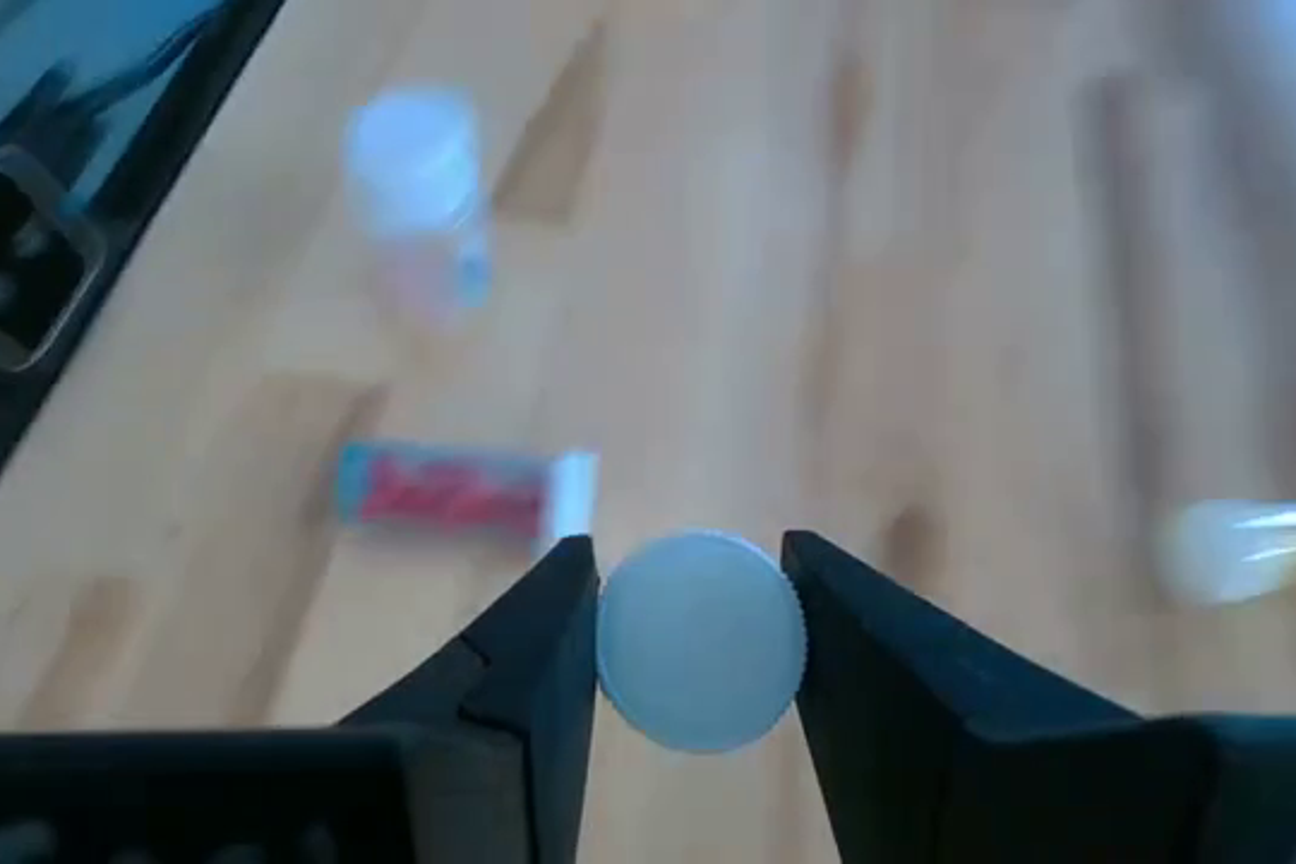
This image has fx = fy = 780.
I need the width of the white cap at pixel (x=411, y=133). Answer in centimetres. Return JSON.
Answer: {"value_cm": 3.3}
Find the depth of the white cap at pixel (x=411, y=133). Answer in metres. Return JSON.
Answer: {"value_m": 0.192}
